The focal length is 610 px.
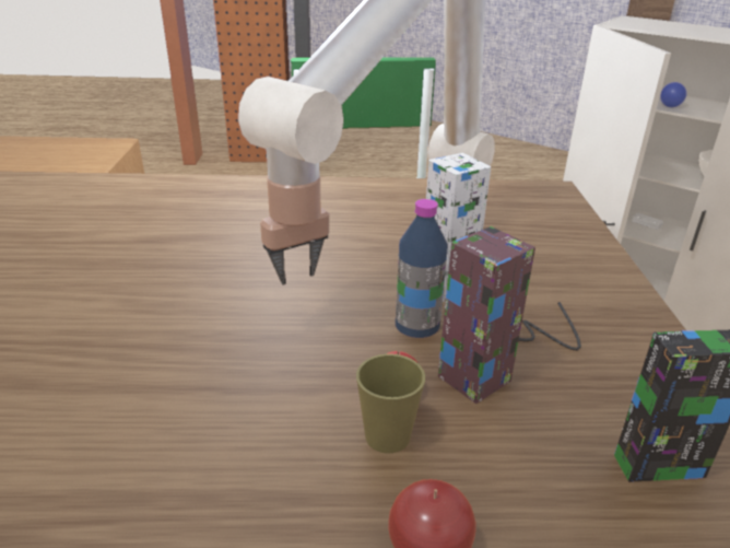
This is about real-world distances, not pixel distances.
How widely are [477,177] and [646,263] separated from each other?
1427mm

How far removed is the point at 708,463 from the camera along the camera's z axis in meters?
0.666

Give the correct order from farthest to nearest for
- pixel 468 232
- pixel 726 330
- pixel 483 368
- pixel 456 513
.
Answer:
pixel 468 232 > pixel 483 368 > pixel 726 330 > pixel 456 513

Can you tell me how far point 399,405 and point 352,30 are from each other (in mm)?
452

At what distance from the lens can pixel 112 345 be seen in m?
0.873

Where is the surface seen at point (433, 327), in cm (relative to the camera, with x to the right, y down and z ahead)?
(10.0, 7.8, 89.7)

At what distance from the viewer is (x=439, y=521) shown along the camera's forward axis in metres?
0.545

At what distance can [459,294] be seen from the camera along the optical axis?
2.416 feet

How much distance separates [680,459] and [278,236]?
531 millimetres

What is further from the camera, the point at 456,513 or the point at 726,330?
the point at 726,330

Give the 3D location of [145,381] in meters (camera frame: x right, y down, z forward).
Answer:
(-0.286, 0.140, 0.809)

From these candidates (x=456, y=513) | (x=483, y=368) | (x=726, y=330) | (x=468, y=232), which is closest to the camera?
(x=456, y=513)

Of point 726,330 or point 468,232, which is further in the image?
point 468,232

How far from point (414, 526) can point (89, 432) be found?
0.414m

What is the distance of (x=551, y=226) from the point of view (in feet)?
4.008

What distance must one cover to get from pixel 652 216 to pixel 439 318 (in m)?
1.380

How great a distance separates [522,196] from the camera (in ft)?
4.430

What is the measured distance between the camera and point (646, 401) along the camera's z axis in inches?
24.88

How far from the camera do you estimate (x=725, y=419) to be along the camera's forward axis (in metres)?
0.632

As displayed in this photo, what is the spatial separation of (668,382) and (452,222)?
39.8 centimetres

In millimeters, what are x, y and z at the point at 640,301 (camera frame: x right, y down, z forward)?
(452, 45, 992)

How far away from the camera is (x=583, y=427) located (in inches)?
29.37
